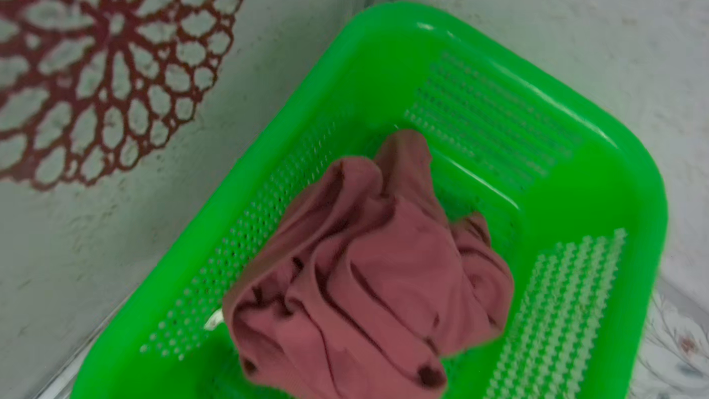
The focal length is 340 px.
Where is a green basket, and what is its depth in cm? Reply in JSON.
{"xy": [639, 195], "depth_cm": 24.3}
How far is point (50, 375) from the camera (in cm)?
26.9
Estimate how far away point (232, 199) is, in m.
0.204
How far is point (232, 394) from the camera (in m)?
0.258
